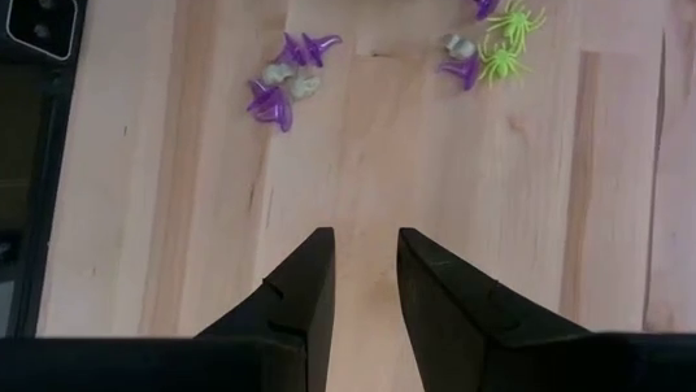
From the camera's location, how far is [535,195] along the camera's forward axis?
24.3cm

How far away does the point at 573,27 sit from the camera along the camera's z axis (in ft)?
0.801

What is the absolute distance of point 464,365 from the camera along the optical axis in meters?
0.070

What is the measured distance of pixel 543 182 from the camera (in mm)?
243

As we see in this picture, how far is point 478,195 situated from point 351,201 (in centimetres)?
7.4

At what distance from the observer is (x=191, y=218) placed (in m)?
0.261

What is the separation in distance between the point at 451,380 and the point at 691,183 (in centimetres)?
23.8

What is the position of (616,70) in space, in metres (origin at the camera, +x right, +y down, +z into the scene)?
(0.154, -0.072, 0.241)

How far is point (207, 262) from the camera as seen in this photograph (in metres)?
0.259

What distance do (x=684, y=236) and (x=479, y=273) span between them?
22.2cm

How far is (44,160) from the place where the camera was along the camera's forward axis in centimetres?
27.1

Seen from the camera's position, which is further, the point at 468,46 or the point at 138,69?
the point at 138,69

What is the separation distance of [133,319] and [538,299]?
0.244 meters

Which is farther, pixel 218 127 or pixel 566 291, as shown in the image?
pixel 218 127

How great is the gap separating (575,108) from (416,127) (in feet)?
0.300

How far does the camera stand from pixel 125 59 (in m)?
0.269

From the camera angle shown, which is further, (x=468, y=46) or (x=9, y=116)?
(x=9, y=116)

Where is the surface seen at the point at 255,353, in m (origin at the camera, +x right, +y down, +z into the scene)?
(-0.008, 0.013, 0.035)

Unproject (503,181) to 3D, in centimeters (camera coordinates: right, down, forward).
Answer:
(8.9, -0.9, 24.5)

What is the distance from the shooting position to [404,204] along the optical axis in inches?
9.83

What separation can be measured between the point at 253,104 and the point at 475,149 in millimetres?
136
